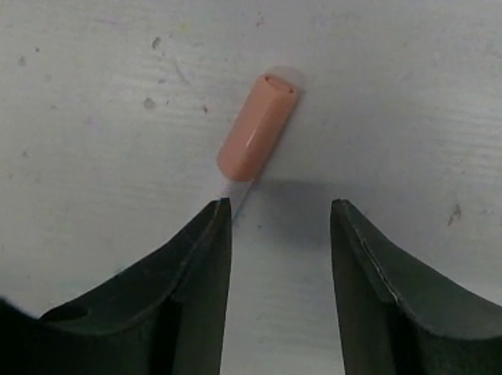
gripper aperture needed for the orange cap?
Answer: 1.4 cm
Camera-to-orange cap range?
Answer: 15.5 cm
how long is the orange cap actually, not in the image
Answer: 3.4 cm
